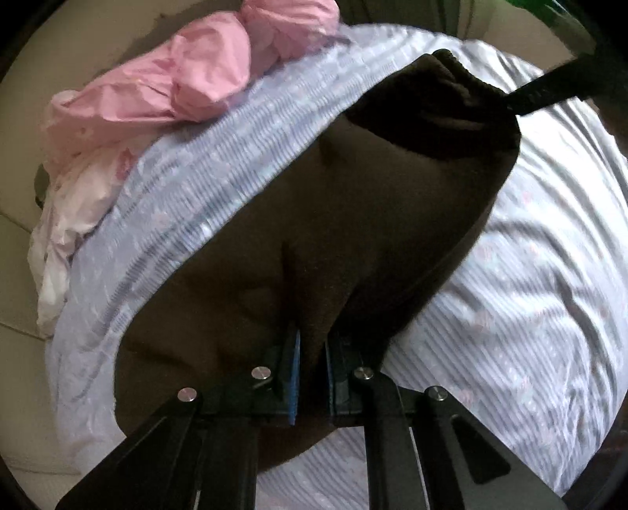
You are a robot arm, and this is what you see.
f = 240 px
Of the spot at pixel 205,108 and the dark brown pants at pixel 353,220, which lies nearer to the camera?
the dark brown pants at pixel 353,220
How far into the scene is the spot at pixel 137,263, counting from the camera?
0.271 m
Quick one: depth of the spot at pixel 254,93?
0.402 m
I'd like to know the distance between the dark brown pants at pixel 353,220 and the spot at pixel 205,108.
0.359 m
